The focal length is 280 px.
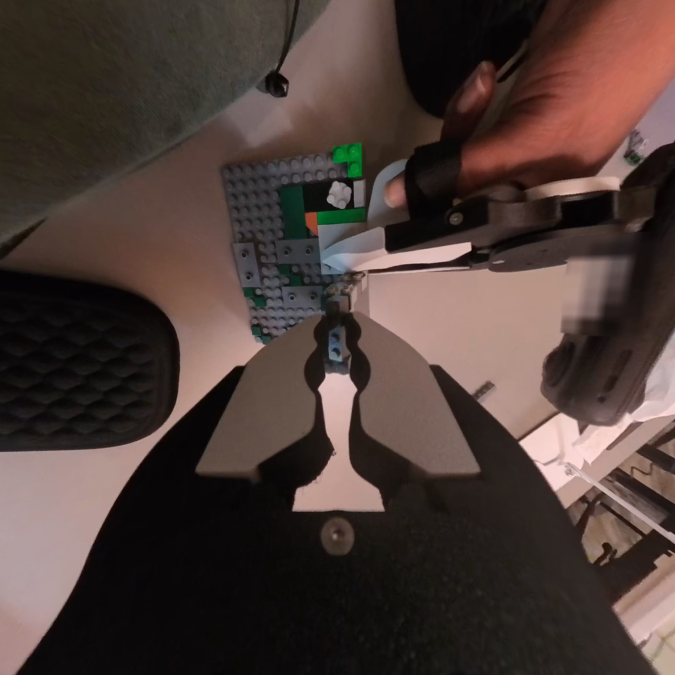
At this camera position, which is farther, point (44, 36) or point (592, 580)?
point (44, 36)

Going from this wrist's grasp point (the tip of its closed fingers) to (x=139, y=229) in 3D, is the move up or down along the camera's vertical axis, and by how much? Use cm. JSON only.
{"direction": "up", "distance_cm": 6.3}

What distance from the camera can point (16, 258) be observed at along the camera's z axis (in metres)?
0.17

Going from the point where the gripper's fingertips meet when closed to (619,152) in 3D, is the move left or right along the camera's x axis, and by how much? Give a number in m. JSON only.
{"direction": "right", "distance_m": 0.269}

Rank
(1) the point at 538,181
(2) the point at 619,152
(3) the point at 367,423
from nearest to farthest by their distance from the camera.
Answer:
(3) the point at 367,423
(1) the point at 538,181
(2) the point at 619,152

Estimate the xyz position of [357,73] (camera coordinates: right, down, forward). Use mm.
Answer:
(14, -178, 190)

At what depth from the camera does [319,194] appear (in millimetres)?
171

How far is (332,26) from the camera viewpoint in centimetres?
17.8

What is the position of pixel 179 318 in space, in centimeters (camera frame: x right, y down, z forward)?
(-11.9, -1.4, 21.3)

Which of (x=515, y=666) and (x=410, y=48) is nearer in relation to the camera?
(x=515, y=666)

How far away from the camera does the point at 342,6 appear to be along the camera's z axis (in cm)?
17.6

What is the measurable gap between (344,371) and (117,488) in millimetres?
241

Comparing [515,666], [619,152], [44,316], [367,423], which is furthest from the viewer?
[619,152]

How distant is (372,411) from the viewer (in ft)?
0.26

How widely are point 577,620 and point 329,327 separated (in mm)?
117

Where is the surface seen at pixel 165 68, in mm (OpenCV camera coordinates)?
(-67, -104, 109)

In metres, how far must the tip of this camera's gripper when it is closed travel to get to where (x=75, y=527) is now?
0.31

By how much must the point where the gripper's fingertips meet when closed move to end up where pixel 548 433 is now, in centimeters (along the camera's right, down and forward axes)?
(29.2, 14.1, 24.7)

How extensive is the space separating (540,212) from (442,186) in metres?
0.04

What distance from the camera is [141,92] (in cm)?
11.1

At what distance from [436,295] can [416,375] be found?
197 millimetres

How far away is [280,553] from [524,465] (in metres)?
0.06

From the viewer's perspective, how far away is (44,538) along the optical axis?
242 mm

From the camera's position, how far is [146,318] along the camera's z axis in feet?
0.64

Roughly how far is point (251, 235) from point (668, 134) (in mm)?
412

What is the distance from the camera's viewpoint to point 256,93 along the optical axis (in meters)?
0.18

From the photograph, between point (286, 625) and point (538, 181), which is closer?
point (286, 625)
